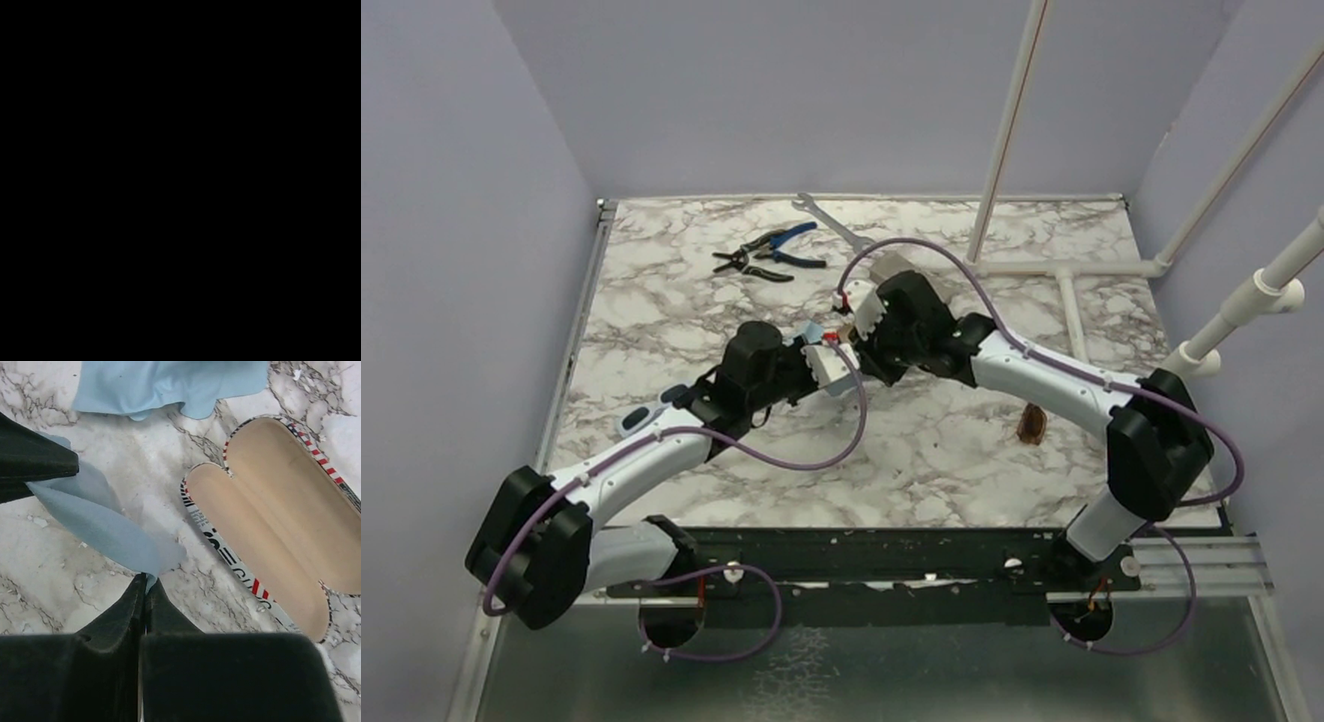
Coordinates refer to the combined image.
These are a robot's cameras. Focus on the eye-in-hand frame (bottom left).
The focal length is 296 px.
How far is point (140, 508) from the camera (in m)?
0.250
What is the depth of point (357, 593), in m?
0.230
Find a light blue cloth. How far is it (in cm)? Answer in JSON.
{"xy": [102, 522], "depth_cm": 11.6}
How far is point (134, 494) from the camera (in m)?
0.249
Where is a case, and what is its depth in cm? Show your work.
Position in the image: (287, 522)
Endpoints: (225, 444), (342, 594)
Apparent span = sqrt((342 - 225)^2 + (594 - 444)^2) = 190 px
True span ≈ 15.6 cm
Depth = focal length * true span / apparent span = 296 * 15.6 / 190 = 24.3 cm
